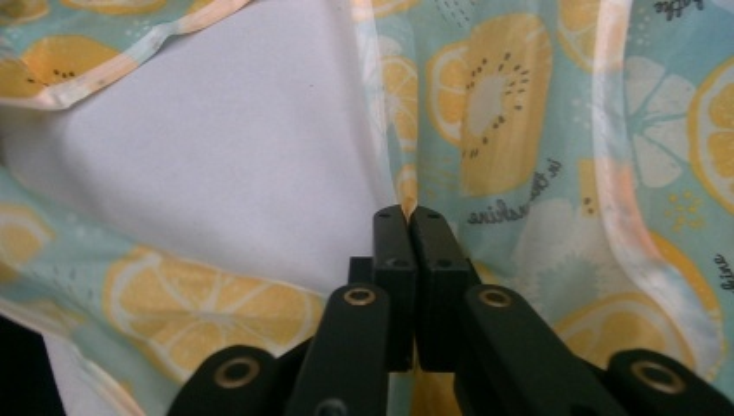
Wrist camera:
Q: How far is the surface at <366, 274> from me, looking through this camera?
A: Depth: 0.081 m.
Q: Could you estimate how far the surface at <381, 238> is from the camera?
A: It's 0.084 m away.
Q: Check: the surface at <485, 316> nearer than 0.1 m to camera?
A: yes
